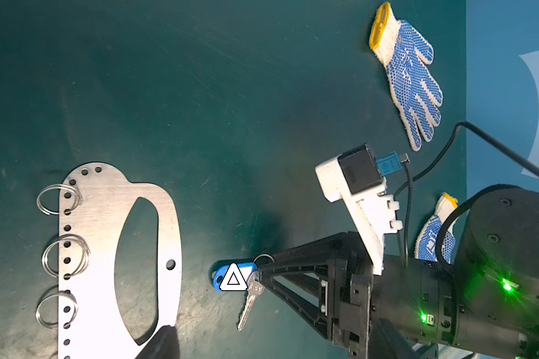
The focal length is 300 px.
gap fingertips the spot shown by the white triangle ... 19.2 centimeters
